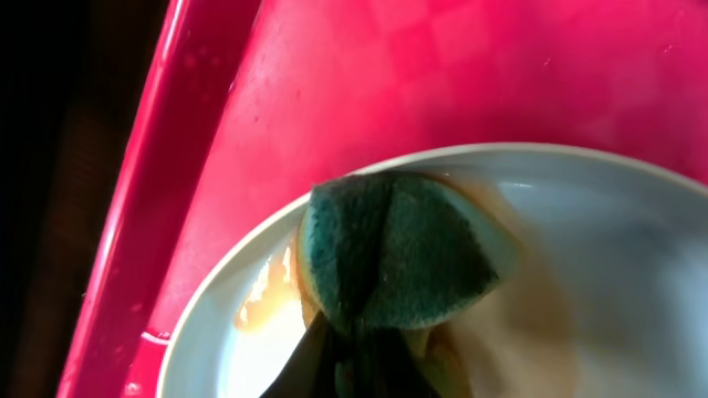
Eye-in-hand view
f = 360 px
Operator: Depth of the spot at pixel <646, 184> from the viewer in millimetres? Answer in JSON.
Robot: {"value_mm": 90}
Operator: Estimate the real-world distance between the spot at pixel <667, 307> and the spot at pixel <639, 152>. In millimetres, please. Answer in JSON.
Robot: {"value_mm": 45}
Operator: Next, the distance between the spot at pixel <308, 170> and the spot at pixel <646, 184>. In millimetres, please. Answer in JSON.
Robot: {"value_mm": 88}
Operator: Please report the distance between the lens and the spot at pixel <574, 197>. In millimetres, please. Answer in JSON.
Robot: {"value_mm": 93}
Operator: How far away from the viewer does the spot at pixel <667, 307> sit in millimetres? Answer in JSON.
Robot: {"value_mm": 99}
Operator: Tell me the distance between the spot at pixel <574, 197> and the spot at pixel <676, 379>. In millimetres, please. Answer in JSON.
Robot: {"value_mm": 66}
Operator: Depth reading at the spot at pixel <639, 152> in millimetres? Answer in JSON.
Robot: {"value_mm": 94}
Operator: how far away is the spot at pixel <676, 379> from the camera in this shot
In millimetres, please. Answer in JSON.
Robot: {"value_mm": 105}
